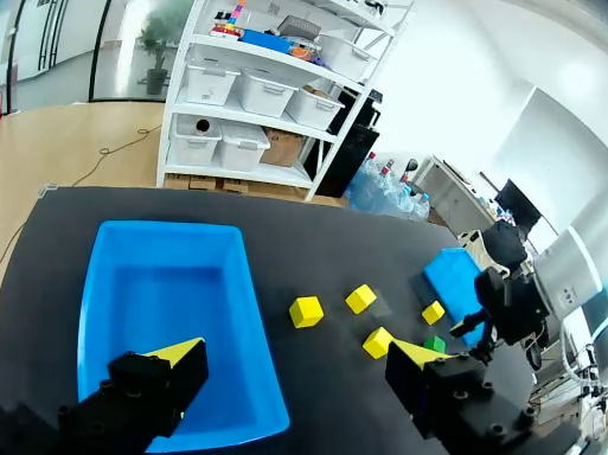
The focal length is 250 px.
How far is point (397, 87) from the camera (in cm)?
187.2
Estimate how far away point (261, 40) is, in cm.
95.6
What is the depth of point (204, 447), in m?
0.13
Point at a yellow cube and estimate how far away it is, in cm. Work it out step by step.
Location: (306, 312)
Endpoints: (291, 314), (321, 309)
Apparent size = √((321 - 291)² + (314 - 309)²) = 30 px
True size ≈ 4.0 cm
Depth = focal length × true size / apparent size = 250 × 4.0 / 30 = 33.3 cm
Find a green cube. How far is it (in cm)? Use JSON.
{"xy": [435, 344], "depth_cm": 35.4}
